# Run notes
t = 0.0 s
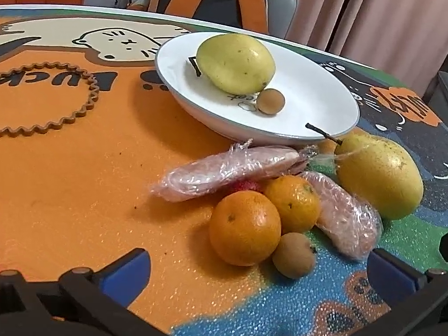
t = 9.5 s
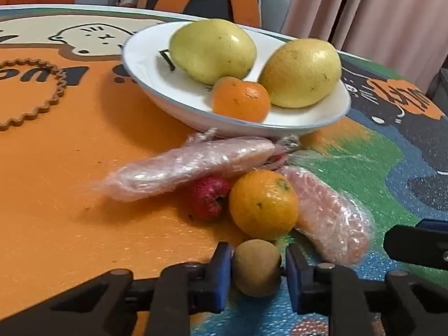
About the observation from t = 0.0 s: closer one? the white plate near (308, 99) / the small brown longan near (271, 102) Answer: The small brown longan.
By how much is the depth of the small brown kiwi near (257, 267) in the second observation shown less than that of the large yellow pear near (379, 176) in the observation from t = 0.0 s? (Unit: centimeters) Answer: 9.1 cm.
